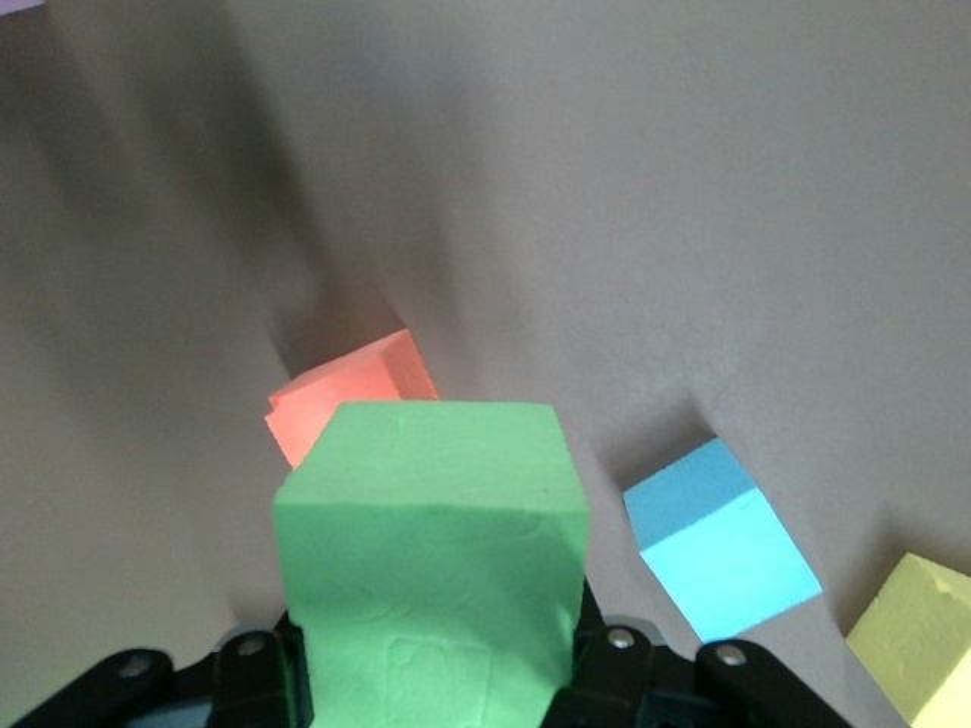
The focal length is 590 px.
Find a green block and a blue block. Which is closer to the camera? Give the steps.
Green block: pixel (433, 522), depth ≈ 10.8 cm
Blue block: pixel (713, 539), depth ≈ 25.5 cm
Compare the depths: 10.8 < 25.5
Closer: green block
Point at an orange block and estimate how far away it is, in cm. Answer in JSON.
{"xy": [386, 370], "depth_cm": 24.7}
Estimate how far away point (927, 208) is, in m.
0.27
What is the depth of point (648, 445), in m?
0.31
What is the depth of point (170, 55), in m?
0.28
